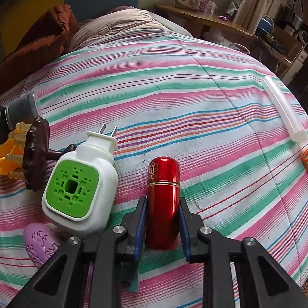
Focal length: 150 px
Input: need width of the red capsule at (163,187)
A rough figure will do.
Output: 23mm
Input: Depth to the red capsule at (163,187), please. A rough figure will do.
Output: 106mm
